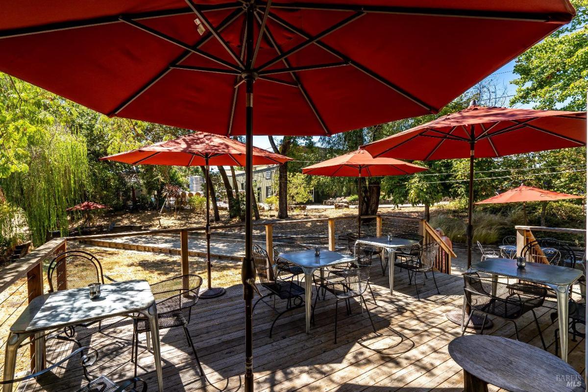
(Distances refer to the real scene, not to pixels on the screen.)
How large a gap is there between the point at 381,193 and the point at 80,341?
13.9m

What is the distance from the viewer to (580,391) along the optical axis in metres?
1.53

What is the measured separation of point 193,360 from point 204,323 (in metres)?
0.80

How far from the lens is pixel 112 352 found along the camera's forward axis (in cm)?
310

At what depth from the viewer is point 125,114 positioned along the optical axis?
8.22 feet

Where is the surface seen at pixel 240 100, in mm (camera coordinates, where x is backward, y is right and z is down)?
(-2791, -535, -950)

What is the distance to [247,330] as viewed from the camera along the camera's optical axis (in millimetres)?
1634

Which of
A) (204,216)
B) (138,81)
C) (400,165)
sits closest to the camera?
(138,81)

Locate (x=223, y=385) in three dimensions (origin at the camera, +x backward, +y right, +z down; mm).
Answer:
(-2576, -647, 1743)

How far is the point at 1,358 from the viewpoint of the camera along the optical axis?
3.95 m

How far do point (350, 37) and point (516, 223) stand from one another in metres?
15.2

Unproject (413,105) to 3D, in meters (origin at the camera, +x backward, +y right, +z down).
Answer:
(-2.36, 1.01, -0.77)

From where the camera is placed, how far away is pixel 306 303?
3.51m

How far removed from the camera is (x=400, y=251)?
5543mm

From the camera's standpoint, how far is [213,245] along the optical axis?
12617mm

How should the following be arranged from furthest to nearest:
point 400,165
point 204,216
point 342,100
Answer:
point 204,216 → point 400,165 → point 342,100

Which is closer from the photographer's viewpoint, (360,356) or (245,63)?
(245,63)

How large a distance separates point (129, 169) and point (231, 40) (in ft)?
74.7

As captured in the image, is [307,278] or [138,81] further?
[307,278]

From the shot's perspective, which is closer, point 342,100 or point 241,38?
point 241,38

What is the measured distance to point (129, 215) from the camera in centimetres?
1953

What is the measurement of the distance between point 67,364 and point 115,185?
20027 mm

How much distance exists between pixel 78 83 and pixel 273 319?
334 cm
